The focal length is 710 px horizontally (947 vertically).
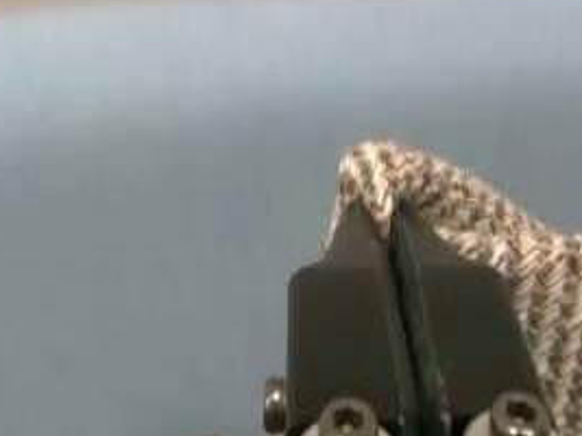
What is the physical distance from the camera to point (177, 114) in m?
0.407

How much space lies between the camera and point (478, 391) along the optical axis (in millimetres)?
97

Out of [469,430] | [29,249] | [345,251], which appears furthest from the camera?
[29,249]

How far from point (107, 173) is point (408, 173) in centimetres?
27.6

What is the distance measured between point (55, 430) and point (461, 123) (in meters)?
0.292

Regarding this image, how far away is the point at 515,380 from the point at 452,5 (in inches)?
17.93

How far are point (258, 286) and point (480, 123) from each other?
6.91 inches

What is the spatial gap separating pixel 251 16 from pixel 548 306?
35.7 cm

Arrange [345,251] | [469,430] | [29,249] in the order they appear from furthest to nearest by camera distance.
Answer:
[29,249] > [345,251] > [469,430]

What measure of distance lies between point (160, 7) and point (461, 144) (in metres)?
0.208

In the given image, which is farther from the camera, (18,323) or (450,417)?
(18,323)

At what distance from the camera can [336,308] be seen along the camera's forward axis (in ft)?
0.367

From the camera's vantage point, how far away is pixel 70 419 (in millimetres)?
404

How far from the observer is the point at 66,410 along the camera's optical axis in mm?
402

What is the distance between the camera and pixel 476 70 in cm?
48.7

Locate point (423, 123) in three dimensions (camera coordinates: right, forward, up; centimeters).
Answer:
(8.7, 46.5, 4.6)

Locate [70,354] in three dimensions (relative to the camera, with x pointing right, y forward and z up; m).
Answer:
(-0.122, 0.396, -0.057)

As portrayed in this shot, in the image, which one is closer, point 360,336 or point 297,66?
point 360,336

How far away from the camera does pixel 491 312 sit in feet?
0.359

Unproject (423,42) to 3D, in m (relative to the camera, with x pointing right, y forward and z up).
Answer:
(0.092, 0.490, 0.090)

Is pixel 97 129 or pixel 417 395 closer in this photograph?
pixel 417 395

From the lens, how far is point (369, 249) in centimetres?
12.7

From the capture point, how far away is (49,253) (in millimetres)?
381
